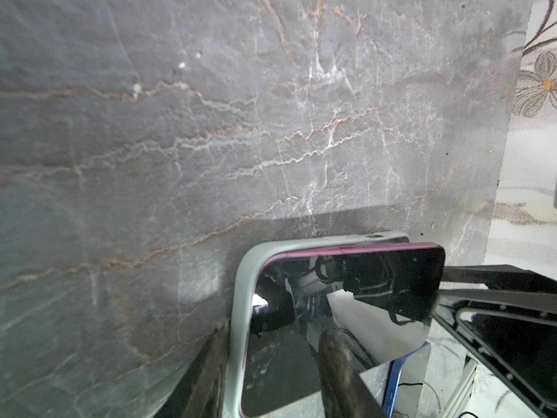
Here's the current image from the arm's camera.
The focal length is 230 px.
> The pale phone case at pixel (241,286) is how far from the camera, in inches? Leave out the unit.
3.7
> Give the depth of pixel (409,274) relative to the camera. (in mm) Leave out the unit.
144
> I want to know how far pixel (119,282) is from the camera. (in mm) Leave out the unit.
70
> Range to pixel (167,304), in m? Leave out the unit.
0.081
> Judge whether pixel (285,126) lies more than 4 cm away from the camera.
Yes
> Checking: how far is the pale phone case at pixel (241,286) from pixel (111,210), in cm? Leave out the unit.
5.1
